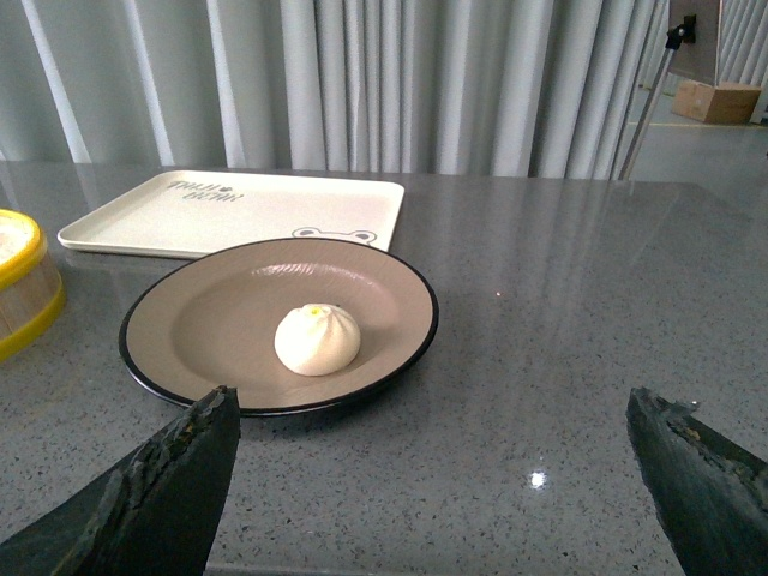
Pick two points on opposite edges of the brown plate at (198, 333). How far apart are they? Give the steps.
Physical size ≈ 21.3 cm
Opposite edges: (120, 343), (437, 311)
Size in pixels = sqrt((437 - 120)^2 + (343 - 311)^2) = 319 px
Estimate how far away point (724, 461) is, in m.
0.075
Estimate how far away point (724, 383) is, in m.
0.355
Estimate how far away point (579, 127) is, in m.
0.762
